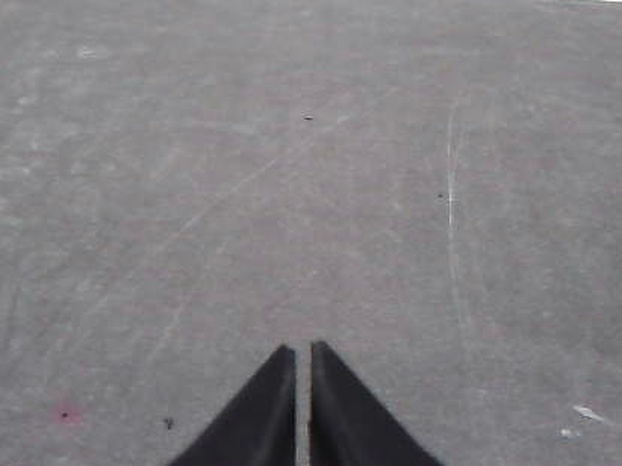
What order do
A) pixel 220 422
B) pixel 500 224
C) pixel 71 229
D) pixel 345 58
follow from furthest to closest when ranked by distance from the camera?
pixel 345 58 → pixel 500 224 → pixel 71 229 → pixel 220 422

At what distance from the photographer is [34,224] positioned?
0.340 m

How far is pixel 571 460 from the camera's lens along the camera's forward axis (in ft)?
0.813

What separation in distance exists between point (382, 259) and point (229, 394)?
10.9 cm

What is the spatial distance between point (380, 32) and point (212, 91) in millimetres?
192

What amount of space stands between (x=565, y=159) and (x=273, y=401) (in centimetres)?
37.0

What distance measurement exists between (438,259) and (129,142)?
200mm

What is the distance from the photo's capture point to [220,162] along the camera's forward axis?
39.9 centimetres

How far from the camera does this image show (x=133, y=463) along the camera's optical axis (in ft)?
0.772

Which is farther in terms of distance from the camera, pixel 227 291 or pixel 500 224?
pixel 500 224

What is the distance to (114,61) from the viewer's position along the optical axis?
510 mm

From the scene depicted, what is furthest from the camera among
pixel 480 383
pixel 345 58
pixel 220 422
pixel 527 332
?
pixel 345 58

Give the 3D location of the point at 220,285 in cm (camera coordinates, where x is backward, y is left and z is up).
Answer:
(-31.1, 4.1, -2.4)

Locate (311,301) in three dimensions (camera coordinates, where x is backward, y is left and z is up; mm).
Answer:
(-306, 0, -31)

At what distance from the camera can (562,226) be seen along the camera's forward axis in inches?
14.45

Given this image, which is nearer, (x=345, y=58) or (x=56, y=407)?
(x=56, y=407)

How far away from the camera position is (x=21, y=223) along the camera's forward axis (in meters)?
0.339

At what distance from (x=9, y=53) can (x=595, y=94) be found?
0.440 metres

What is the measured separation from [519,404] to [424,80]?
30.7 cm

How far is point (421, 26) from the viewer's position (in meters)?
0.616

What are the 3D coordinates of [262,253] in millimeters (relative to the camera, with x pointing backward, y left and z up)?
(-332, 24, -10)

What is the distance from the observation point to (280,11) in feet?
2.054

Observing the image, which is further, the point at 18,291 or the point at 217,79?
the point at 217,79
